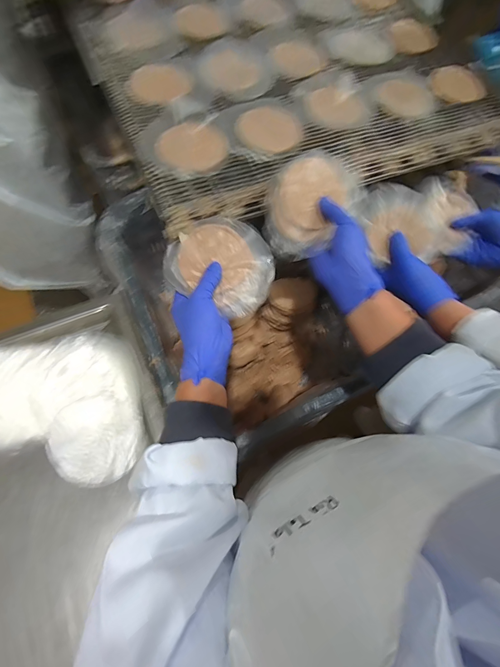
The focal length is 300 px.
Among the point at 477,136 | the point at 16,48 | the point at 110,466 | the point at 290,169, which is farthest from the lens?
the point at 16,48

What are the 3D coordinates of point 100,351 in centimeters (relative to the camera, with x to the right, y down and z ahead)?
(-23.4, 2.9, 46.5)

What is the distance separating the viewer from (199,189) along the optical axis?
0.379 metres

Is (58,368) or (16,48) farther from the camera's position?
(16,48)

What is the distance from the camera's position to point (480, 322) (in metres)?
0.343

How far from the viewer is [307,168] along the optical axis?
0.371 m

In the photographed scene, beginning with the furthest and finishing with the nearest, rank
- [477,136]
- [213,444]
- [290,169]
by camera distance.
1. [477,136]
2. [290,169]
3. [213,444]

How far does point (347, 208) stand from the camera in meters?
0.390

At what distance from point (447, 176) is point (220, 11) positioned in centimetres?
47.2

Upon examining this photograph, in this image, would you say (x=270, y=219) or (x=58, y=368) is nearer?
(x=270, y=219)

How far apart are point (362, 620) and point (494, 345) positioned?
30.4 centimetres

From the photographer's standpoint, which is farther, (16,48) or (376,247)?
(16,48)

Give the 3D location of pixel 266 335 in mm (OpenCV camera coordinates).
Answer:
(36, 3, 647)

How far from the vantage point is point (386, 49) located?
0.514m

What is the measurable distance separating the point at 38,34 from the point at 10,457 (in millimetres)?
741

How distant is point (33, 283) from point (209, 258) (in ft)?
2.592

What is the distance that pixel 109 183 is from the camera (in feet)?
2.186

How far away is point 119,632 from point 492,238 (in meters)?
0.636

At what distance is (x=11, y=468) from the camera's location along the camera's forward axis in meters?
0.407

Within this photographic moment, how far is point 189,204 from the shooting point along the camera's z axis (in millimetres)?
375

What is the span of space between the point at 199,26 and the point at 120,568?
730 millimetres

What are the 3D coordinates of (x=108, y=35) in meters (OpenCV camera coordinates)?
(-0.215, -0.453, 0.453)

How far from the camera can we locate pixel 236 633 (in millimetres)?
160
